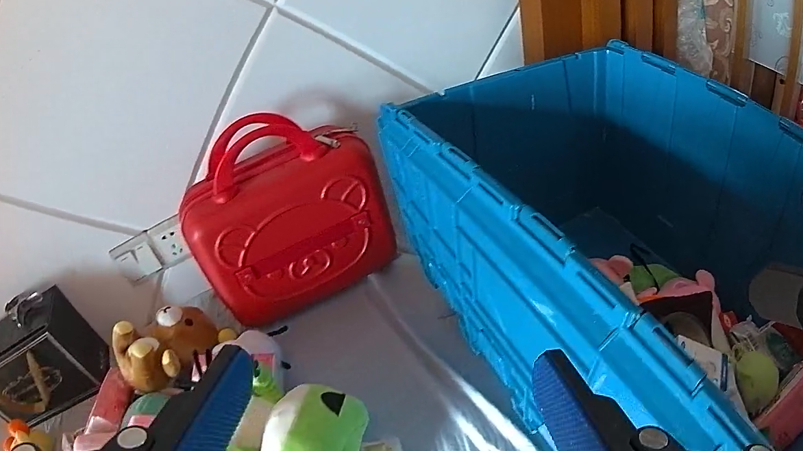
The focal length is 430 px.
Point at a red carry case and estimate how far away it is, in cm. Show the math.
Location: (281, 228)
Opposite edges: (190, 252), (374, 164)
Span in pixels = √((374 - 190)² + (252 - 164)²) = 204 px
Real span ≈ 28.1 cm
Distance = focal length × real span / span in pixels = 430 × 28.1 / 204 = 59.2 cm
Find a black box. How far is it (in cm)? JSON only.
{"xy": [41, 358], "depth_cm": 52.4}
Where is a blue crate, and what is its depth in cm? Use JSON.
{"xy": [528, 173], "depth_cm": 61.2}
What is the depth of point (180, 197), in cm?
63.0
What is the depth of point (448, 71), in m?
0.678
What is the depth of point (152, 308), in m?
0.712
